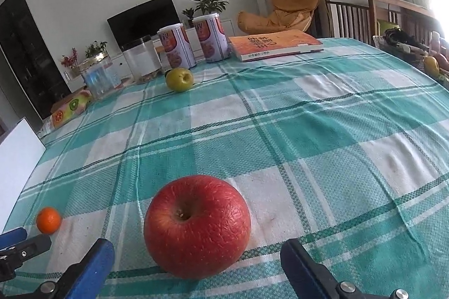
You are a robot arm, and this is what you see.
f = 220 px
Prompt: With view-space z negative in front of the camera, would the apple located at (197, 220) or the book have a z of smaller magnitude? Answer the apple or the book.
Response: the apple

Prompt: If the camera may only move in a straight line, which of the book or the apple is the shorter trip to bump?
Response: the apple

Prompt: Which is nearer to bumping into the bottom border of the picture: the book or the apple?
Response: the apple

Prompt: After a quarter turn clockwise of the image, which of the apple or the book lies closer to the left edge?
Response: the apple

